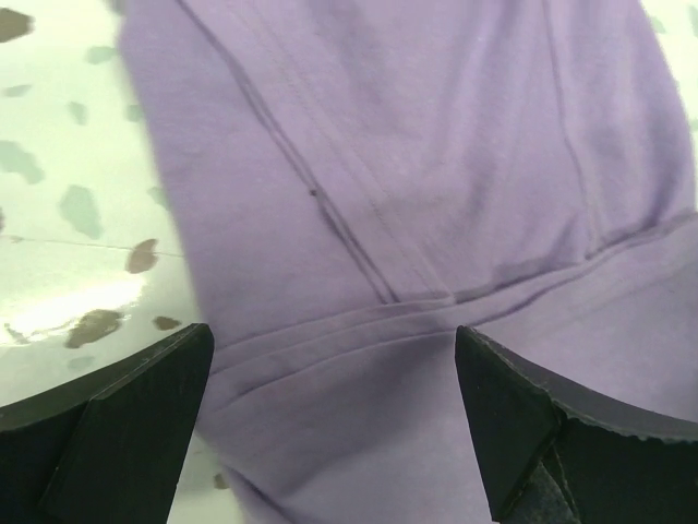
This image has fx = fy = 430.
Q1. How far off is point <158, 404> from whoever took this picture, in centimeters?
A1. 10.7 cm

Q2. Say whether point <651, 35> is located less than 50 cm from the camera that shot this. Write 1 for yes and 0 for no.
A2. 1

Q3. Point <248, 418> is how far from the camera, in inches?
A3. 6.3 in

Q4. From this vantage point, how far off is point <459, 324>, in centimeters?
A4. 18.5 cm

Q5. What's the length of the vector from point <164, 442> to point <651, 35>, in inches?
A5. 11.2 in

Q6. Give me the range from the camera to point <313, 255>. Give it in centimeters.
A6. 17.0 cm

